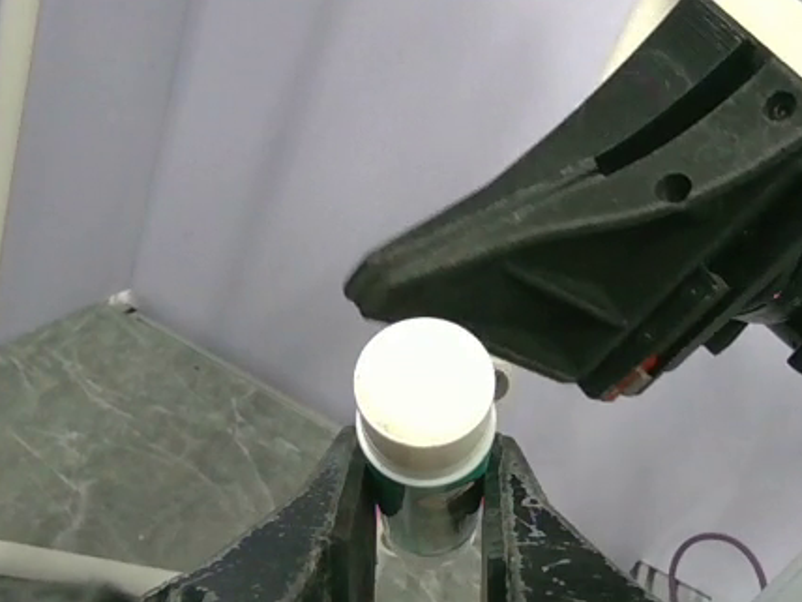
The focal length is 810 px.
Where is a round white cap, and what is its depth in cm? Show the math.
Position in the image: (426, 374)
Opposite edges: (417, 318), (435, 479)
Apparent span = √((435 − 417)² + (479 − 318)²) = 162 px
Actual span ≈ 2.1 cm
Depth = focal length × actual span / apparent span = 810 × 2.1 / 162 = 10.5 cm
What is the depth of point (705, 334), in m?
0.235
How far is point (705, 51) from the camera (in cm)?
21.0
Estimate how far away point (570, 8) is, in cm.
75.2
